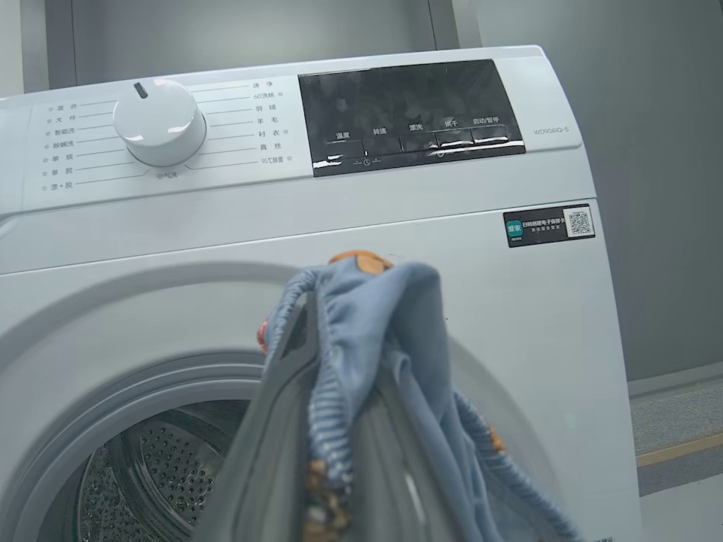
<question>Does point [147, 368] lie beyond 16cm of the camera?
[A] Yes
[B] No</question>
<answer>[A] Yes</answer>
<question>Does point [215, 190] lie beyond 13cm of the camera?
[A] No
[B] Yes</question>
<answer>[B] Yes</answer>
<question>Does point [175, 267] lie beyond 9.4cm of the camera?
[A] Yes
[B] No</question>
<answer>[A] Yes</answer>
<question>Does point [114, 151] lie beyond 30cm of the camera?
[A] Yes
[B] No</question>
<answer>[B] No</answer>
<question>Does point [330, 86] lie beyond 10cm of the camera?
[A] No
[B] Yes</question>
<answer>[B] Yes</answer>
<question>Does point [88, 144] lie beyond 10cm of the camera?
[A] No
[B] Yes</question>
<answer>[B] Yes</answer>
